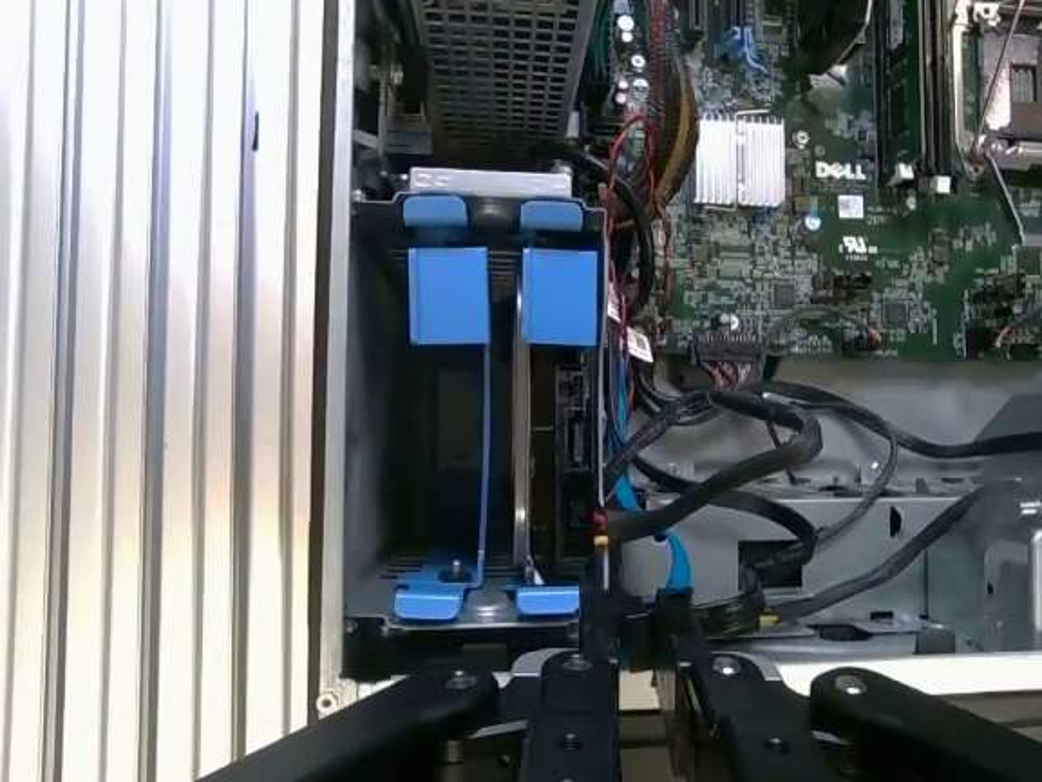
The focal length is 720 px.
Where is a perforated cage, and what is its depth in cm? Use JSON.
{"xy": [503, 38], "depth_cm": 21.8}
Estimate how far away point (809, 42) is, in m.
0.323
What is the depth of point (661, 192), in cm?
28.2
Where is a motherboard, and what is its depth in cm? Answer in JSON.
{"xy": [881, 223], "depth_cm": 35.5}
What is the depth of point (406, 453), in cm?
30.2
